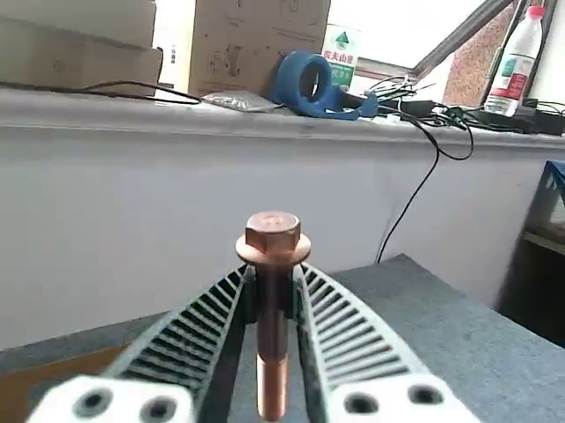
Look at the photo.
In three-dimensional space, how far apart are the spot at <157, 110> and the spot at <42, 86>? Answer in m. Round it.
The distance is about 0.09 meters.

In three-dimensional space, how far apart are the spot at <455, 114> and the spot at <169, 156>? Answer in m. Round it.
The distance is about 0.57 meters.

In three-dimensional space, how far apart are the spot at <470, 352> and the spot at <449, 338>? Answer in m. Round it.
The distance is about 0.03 meters.

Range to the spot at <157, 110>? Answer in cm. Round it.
35 centimeters, roughly.

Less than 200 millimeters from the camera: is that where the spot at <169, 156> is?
Nope

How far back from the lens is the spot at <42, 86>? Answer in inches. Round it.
I'd say 12 inches.

